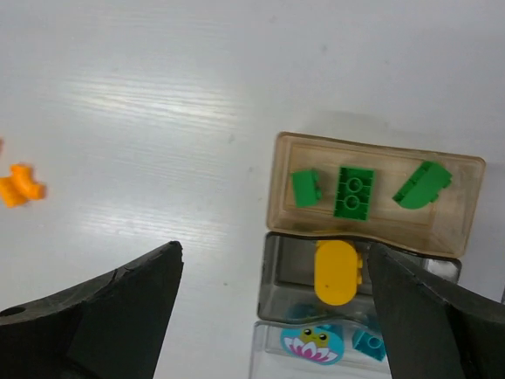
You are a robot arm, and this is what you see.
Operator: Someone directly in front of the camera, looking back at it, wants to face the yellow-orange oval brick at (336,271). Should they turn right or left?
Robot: Left
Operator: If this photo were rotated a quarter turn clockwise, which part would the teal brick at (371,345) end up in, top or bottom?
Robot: Bottom
